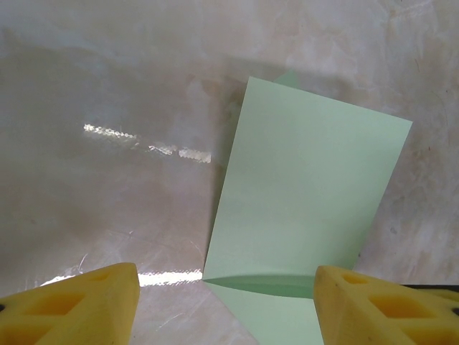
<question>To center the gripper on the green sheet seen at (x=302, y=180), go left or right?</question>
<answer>right</answer>
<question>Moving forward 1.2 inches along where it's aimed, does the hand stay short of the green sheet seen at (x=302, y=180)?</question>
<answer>yes</answer>
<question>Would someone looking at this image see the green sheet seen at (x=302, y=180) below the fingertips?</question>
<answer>no</answer>
